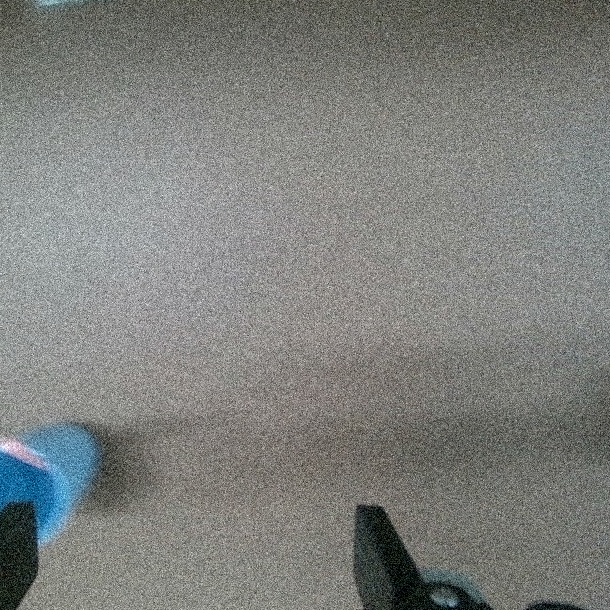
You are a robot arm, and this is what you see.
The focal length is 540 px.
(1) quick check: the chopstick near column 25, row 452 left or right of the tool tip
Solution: left
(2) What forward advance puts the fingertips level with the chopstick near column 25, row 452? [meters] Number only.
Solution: 0.223
